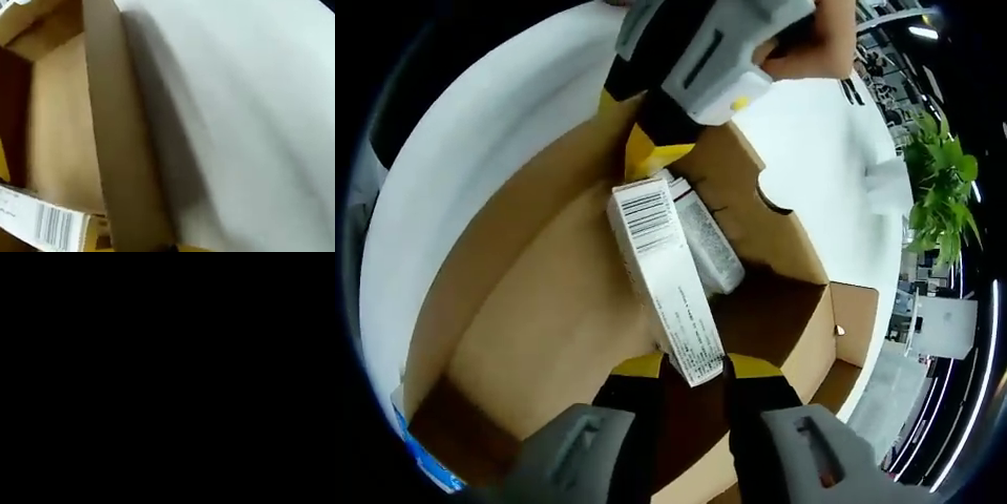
(1) I want to know how far the white table seen at (271, 124) is from the camera. (in cm)
Solution: 15
(2) Let me know the depth of the point at (179, 24). (in cm)
Solution: 21
(3) what is distance of the open cardboard shoe box seen at (58, 102) to the camera
(in cm)
Solution: 21
(4) camera to the point at (45, 161) distance pls
(in cm)
Solution: 19
(5) camera to the point at (89, 164) distance pls
(in cm)
Solution: 18
(6) What's the distance to the point at (68, 39) from the camera position (cm)?
Solution: 25
(7) Estimate the real-world distance between the carton seen at (31, 221) and the open cardboard shoe box seen at (58, 102). (in cm)
Solution: 14
(8) how much deeper in the frame is the point at (182, 215) than the carton seen at (31, 221)
(in cm)
Solution: 5
